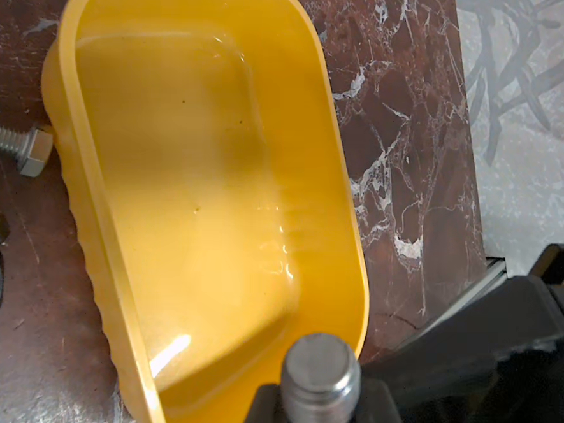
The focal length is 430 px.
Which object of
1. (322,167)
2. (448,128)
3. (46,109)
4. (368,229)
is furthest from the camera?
(448,128)

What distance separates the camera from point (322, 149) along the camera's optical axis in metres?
0.300

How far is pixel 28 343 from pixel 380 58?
382mm

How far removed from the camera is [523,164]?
25.20 inches

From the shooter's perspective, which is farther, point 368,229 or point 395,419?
point 368,229

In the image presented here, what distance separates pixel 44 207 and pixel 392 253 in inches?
12.97

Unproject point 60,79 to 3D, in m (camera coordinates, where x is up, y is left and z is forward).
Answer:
(0.050, 0.088, 0.177)

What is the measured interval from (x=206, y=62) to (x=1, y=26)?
114mm

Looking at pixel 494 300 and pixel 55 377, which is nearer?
pixel 494 300

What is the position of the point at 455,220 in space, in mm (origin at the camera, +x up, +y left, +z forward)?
(-10, -236, 566)

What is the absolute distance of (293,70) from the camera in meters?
0.293

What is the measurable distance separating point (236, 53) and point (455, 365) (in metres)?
0.254

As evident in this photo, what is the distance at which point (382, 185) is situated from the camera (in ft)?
1.461

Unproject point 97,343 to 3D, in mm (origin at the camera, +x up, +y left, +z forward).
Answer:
(-64, 96, 247)

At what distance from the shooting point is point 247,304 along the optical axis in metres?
0.313

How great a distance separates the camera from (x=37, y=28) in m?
0.225

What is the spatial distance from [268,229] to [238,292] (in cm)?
4.8

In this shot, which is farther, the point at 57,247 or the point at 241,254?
the point at 241,254

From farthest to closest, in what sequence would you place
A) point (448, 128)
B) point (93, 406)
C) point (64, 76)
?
point (448, 128)
point (93, 406)
point (64, 76)

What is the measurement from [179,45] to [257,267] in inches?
5.97

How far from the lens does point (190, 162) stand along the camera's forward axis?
28.1 cm

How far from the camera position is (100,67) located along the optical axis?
0.241 meters

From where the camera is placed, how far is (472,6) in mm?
646
